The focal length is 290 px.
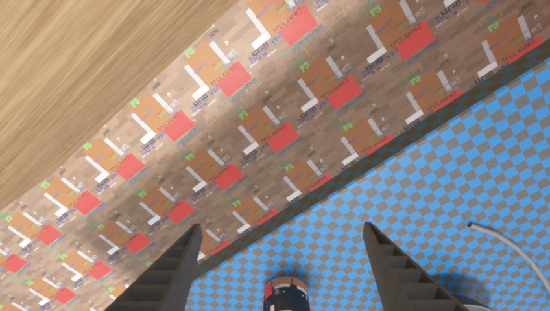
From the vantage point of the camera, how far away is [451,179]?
28.9 cm

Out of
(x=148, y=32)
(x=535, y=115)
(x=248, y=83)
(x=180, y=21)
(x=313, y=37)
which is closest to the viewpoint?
(x=535, y=115)

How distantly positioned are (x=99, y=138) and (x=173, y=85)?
348mm

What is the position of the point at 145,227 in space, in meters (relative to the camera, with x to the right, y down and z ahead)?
(-0.542, 0.303, 1.219)

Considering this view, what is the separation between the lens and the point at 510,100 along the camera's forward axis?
255 millimetres

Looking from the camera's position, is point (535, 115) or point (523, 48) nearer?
point (535, 115)

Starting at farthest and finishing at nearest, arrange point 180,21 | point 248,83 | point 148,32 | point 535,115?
point 248,83
point 180,21
point 148,32
point 535,115

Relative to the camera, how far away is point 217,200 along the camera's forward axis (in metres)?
1.163

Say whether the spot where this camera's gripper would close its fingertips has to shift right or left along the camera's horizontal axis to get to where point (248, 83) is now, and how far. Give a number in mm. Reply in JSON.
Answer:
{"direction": "left", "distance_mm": 93}

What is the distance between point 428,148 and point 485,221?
118 millimetres

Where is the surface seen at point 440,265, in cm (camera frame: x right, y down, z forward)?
(19.2, 12.8, 33.8)

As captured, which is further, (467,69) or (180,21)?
(467,69)

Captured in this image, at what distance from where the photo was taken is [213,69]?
94.5cm

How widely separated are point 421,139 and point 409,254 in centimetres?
14.1

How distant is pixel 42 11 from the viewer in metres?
0.201

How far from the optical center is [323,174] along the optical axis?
1.114 meters

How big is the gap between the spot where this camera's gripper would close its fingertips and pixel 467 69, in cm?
106.3

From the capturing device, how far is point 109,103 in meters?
0.734

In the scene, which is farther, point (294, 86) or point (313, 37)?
point (294, 86)

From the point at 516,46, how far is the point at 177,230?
1.383 m

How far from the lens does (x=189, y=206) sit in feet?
3.852

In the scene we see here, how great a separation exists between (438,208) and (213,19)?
2.493 ft

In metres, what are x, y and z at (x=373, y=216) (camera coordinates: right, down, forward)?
(0.105, 0.065, 0.308)

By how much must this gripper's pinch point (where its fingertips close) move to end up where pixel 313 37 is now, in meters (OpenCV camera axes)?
(0.116, -0.406, 0.757)

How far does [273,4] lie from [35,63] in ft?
2.429

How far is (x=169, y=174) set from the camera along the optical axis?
111.2 centimetres
